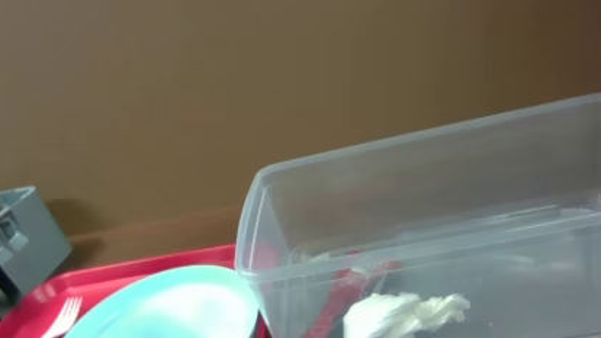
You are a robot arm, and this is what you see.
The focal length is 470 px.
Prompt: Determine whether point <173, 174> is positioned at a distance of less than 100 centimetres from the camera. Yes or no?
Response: yes

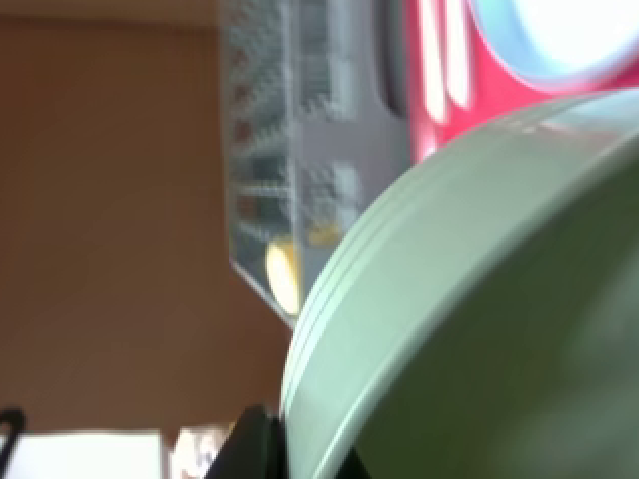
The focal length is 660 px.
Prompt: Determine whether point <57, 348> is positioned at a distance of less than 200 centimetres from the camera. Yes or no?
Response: yes

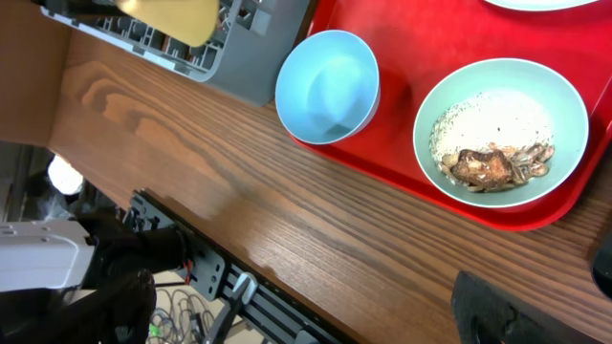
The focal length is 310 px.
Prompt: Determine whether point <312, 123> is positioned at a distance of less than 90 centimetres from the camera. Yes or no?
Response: yes

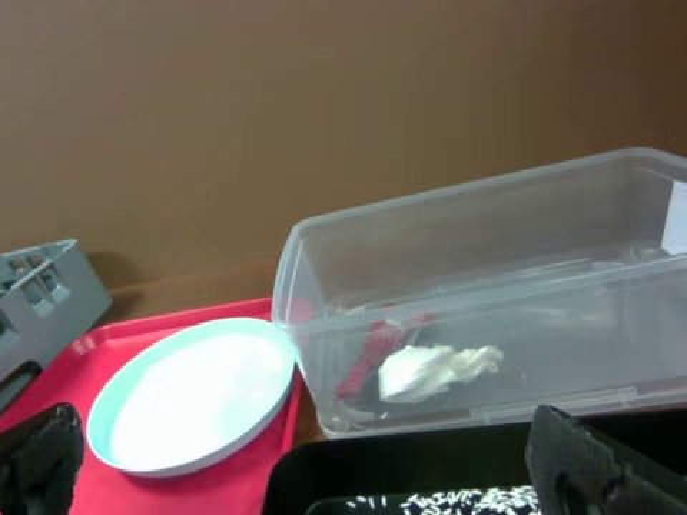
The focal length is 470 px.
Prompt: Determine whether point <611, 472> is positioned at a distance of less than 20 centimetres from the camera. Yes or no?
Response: yes

